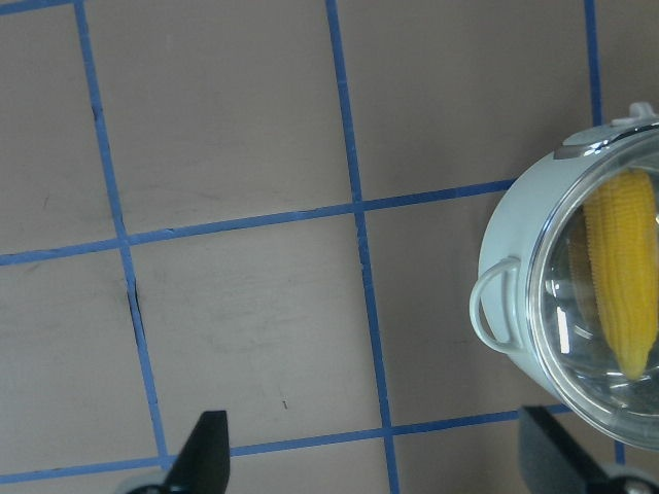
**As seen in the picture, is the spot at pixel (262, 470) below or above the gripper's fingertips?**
Below

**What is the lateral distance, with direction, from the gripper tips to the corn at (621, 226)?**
Right: 21.7 cm

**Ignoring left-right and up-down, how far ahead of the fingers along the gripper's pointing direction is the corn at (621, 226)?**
Approx. 22.2 cm

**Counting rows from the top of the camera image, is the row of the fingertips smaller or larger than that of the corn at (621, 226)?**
Larger

